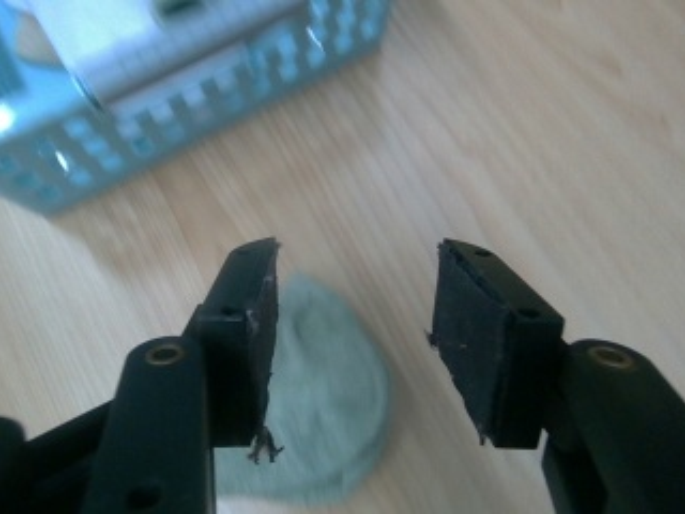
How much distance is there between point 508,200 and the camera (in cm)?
22.9

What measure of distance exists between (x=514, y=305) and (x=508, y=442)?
0.078ft

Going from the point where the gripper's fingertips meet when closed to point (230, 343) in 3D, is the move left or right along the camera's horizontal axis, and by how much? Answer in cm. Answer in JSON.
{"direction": "left", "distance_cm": 2.0}

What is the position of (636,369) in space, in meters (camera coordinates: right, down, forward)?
(0.043, 0.016, 0.070)

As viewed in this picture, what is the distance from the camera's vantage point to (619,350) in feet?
0.246

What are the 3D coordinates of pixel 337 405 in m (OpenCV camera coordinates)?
(-0.003, 0.064, 0.199)

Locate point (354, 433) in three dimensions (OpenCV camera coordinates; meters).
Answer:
(0.005, 0.075, 0.197)

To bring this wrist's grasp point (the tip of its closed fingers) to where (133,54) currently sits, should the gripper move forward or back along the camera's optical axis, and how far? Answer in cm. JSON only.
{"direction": "forward", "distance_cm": 2.9}

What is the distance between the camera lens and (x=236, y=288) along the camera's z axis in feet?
0.279

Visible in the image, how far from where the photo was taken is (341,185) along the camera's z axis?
224mm

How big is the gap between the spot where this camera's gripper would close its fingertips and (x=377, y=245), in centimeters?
10.8

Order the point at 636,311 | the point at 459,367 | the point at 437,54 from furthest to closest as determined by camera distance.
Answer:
1. the point at 437,54
2. the point at 636,311
3. the point at 459,367

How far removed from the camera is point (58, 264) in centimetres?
20.5

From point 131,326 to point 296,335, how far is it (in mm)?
74

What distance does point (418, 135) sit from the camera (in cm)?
23.4

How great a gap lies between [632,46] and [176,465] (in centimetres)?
30.0

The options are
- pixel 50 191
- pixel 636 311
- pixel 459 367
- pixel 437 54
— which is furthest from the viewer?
pixel 437 54

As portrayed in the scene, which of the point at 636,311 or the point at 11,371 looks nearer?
the point at 11,371

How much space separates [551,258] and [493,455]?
9.3 centimetres

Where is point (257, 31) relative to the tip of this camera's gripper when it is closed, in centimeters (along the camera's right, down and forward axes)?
(-3.0, -8.5, 4.2)

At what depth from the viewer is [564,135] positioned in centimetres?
24.0

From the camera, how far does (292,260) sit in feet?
0.701

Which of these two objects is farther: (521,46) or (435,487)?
(521,46)

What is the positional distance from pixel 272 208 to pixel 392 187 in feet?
0.192

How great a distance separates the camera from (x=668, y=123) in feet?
0.807

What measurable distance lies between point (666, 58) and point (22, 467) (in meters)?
0.319
